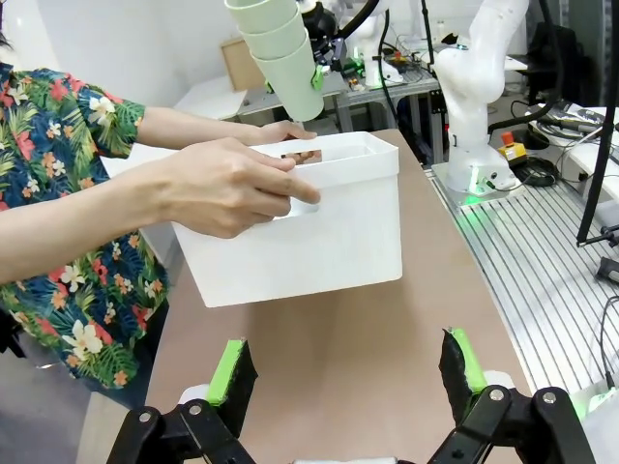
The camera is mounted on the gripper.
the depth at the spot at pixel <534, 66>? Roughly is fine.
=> 2.12 meters
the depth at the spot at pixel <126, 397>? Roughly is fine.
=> 0.65 meters
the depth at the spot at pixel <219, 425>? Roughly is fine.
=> 0.08 meters
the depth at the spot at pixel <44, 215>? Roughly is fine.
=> 0.27 meters
